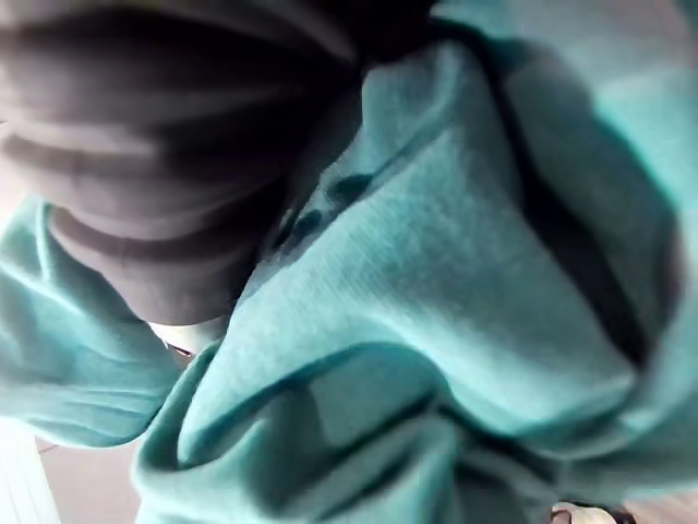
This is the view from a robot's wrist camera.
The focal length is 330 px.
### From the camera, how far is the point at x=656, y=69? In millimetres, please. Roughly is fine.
~58 millimetres

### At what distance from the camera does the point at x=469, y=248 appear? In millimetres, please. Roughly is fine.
~46 millimetres

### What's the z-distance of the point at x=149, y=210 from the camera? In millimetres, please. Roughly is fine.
~57 millimetres

